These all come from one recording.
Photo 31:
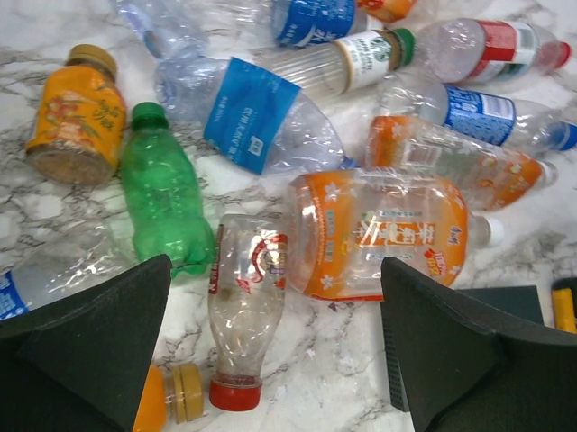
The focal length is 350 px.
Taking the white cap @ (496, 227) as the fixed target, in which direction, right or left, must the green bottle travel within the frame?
right

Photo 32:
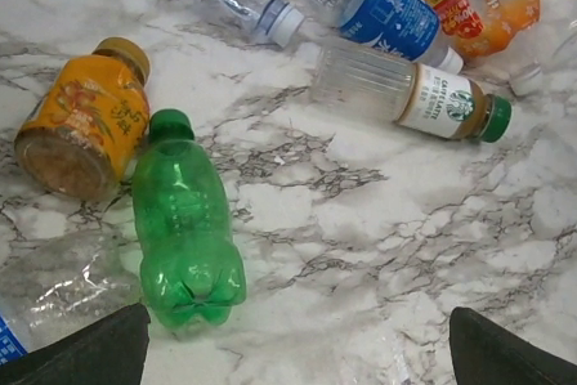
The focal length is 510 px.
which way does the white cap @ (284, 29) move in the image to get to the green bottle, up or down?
down

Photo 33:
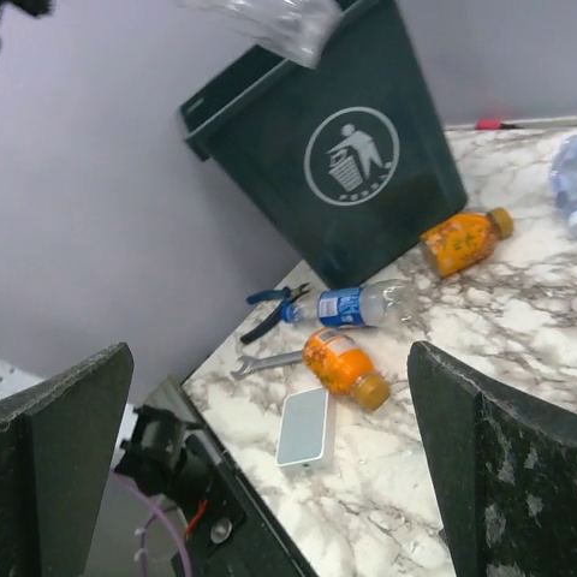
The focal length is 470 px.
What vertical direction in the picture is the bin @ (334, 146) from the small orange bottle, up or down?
up

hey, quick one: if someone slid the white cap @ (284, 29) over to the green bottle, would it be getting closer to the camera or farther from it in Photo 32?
closer

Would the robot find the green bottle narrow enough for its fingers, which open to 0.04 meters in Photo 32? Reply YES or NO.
NO

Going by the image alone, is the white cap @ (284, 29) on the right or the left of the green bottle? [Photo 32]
right

